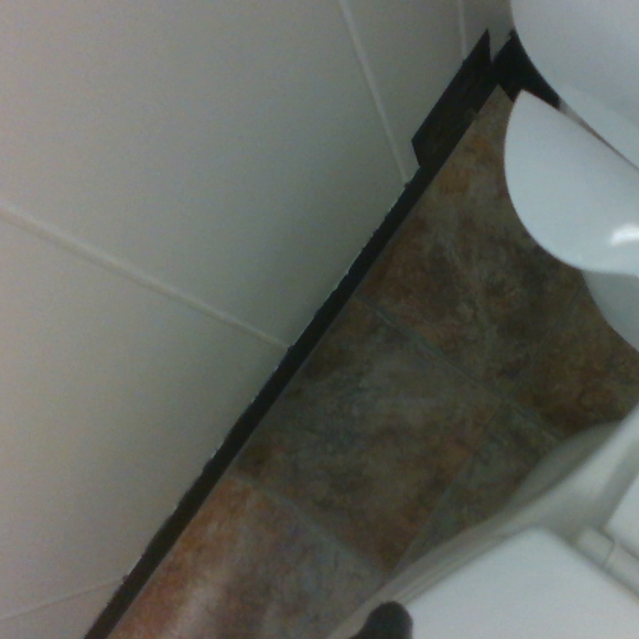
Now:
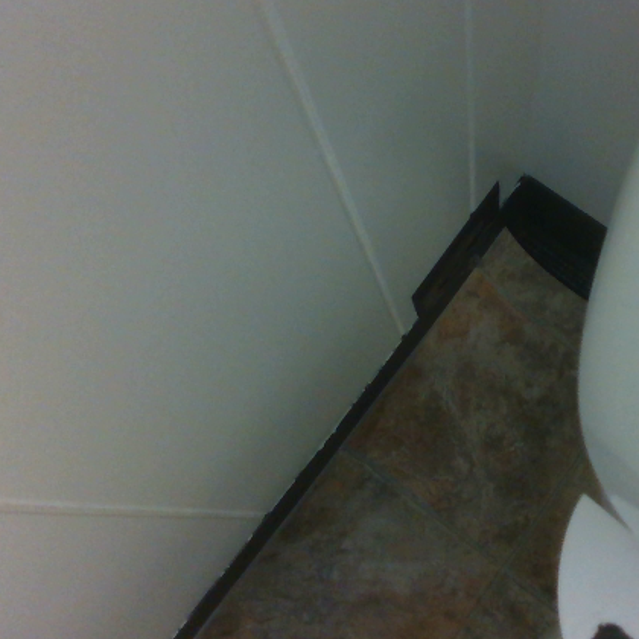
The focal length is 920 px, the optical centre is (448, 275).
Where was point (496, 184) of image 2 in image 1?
[486, 34]
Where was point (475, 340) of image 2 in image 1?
[475, 195]
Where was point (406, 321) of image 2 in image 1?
[408, 167]
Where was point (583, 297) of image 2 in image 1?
hidden
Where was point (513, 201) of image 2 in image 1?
[503, 56]
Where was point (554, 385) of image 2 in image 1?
hidden
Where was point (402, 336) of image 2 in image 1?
[405, 184]
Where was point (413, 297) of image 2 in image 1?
[413, 140]
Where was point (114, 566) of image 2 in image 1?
[157, 350]
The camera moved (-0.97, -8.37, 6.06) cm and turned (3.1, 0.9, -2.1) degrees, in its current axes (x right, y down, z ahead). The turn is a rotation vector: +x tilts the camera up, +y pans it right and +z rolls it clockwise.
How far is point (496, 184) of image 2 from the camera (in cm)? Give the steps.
Match in image 1: (486, 34)
Lens distortion: small
With the camera's turn undone = (486, 34) rotated by (-3.1, -0.9, 2.1) degrees = (479, 88)
Shift in y = 88 - 184 = -96 px
Pixels from centre = 88 - 275 = -187 px
Depth = (focal length * move down - pixels from centre * move ahead) / shift = (920 * (-8.37) - (-187) * 6.06) / (-96) = (-7700.4 - (-1133.22)) / (-96) = -6567.18 / (-96) = 68.4 cm
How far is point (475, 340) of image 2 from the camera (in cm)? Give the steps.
Match in image 1: (475, 195)
Lens distortion: small
With the camera's turn undone = (475, 195) rotated by (-3.1, -0.9, 2.1) degrees = (462, 246)
Shift in y = 246 - 340 = -94 px
Pixels from centre = 246 - 275 = -29 px
Depth = (focal length * move down - pixels from centre * move ahead) / shift = (920 * (-8.37) - (-29) * 6.06) / (-94) = (-7700.4 - (-175.74)) / (-94) = -7524.66 / (-94) = 80.0 cm
